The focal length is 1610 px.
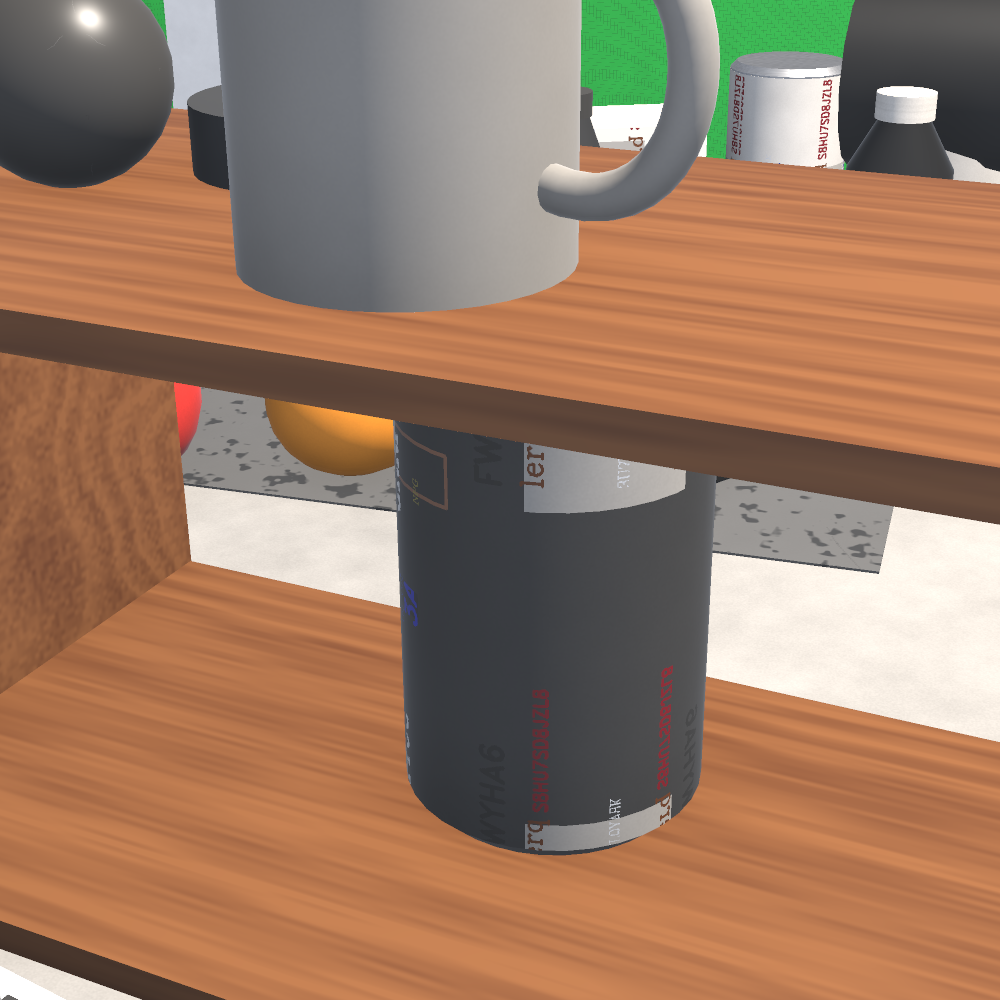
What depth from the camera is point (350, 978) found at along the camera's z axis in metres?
0.39

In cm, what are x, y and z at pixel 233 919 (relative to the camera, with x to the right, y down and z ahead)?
(-6.8, 10.8, 41.3)

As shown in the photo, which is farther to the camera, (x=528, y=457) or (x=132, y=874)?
(x=132, y=874)

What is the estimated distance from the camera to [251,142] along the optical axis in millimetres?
327

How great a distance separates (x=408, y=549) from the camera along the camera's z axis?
41.9cm

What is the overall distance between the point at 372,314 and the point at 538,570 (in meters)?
0.09

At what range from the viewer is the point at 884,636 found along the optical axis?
563 millimetres

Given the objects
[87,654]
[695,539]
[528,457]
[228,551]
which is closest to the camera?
[528,457]

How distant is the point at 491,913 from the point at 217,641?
17.0 centimetres

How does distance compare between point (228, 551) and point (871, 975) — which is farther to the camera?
point (228, 551)

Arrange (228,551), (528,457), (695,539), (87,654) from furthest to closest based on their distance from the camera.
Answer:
(228,551), (87,654), (695,539), (528,457)

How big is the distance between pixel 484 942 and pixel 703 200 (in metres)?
0.20

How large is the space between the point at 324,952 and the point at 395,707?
115 mm

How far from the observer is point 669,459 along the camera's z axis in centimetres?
27.8

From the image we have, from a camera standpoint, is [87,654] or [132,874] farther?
[87,654]

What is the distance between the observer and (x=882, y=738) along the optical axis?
48.7 cm

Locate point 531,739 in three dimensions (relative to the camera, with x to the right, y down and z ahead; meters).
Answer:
(0.008, 0.062, 0.414)

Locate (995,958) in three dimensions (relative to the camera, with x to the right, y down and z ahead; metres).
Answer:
(0.122, 0.113, 0.397)

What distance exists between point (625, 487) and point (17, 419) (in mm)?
213

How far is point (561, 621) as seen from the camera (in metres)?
0.40

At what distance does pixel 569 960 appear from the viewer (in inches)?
15.66

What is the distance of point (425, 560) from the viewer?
1.349ft

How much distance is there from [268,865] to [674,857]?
0.11m
